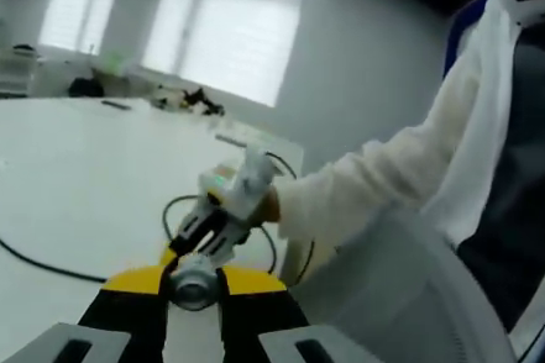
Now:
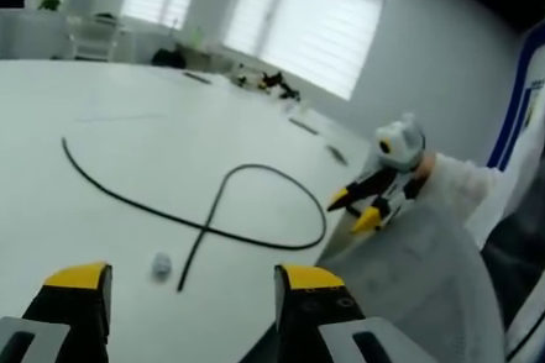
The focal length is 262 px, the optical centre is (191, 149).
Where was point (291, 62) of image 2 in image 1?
[211, 76]
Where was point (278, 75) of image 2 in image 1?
[199, 92]
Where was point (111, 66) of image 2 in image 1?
[28, 102]
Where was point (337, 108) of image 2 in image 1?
[263, 116]
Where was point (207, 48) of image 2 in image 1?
[124, 72]
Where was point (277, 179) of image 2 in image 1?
hidden
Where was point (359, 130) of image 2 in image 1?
[288, 135]
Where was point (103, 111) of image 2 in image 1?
[16, 158]
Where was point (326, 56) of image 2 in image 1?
[247, 66]
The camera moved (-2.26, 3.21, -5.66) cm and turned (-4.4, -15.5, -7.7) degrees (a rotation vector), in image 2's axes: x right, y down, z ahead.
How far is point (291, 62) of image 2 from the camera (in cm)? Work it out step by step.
Match in image 1: (211, 76)
Lens distortion: too large to triangulate
Depth by eye ~ 242.3 cm
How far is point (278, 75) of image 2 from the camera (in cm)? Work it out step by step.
Match in image 1: (199, 92)
Lens distortion: too large to triangulate
Depth by eye ~ 193.7 cm
